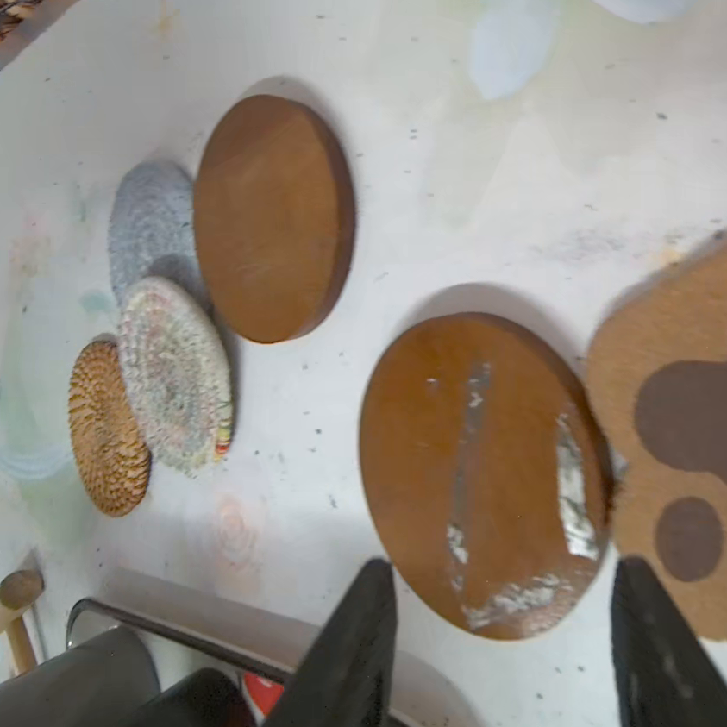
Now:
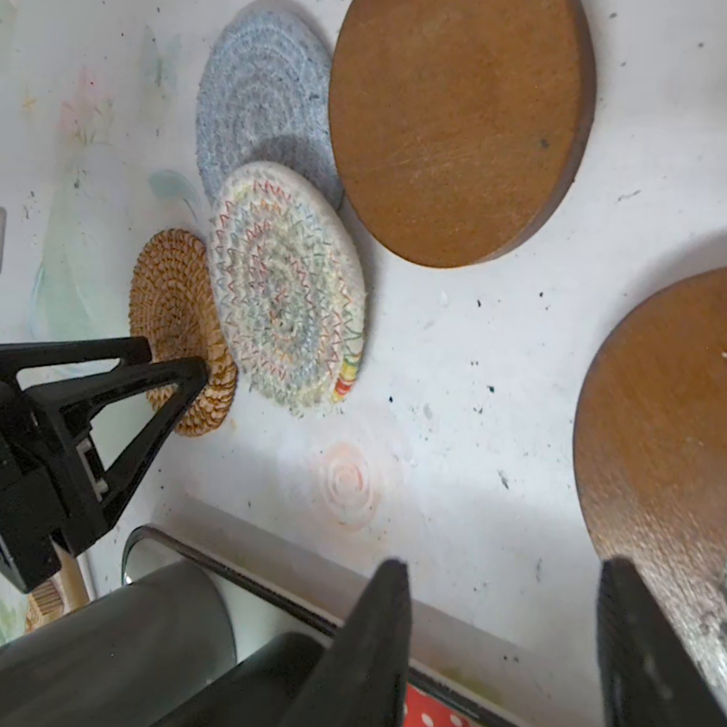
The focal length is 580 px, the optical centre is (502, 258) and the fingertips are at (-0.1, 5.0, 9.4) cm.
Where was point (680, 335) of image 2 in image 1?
[406, 371]
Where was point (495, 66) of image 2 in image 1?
[290, 195]
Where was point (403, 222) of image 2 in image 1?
[245, 312]
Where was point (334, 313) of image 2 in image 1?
[208, 389]
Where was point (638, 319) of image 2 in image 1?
[384, 363]
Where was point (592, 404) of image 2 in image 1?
[366, 430]
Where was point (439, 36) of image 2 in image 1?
[256, 176]
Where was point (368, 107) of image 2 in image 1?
[218, 229]
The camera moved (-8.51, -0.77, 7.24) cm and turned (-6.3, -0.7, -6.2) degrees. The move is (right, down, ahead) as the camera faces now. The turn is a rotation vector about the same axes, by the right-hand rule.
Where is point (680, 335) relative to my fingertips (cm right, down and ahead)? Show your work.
Match in image 1: (406, 371)
Lens distortion: small
With the camera's turn undone = (406, 371) rotated by (6.3, 0.7, 6.2) degrees = (407, 295)
Parallax in x = 407 − 680 = -273 px
Pixels from centre = 407 − 502 = -95 px
Depth = (focal length × move right − pixels from centre × move ahead) ÷ parallax = (580 × (-8.51) − (-95) × 7.24) ÷ (-273) = (-4935.8 − (-687.8)) ÷ (-273) = -4248 ÷ (-273) = 15.6 cm
Right of the camera ≈ 4.8 cm
Down from the camera ≈ 1.9 cm
Offset = (right, down, depth) − fingertips = (4.8, 1.9, 15.6) − (-0.1, 5.0, 9.4) = (4.9, -3.1, 6.2) cm
Between the fingers? no
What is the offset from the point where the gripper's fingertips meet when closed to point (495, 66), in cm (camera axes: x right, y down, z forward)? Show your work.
Match in image 1: (290, 195)
Lens distortion: small
With the camera's turn undone = (290, 195) rotated by (6.3, 0.7, 6.2) degrees = (305, 107)
Parallax in x = 305 − 495 = -190 px
Pixels from centre = 305 − 502 = -197 px
Depth = (focal length × move right − pixels from centre × move ahead) ÷ parallax = (580 × (-8.51) − (-197) × 7.24) ÷ (-190) = (-4935.8 − (-1426.28)) ÷ (-190) = -3509.52 ÷ (-190) = 18.5 cm
Right of the camera ≈ -0.2 cm
Down from the camera ≈ -5.7 cm
Offset = (right, down, depth) − fingertips = (-0.2, -5.7, 18.5) − (-0.1, 5.0, 9.4) = (-0.1, -10.7, 9.1) cm
Between the fingers? no
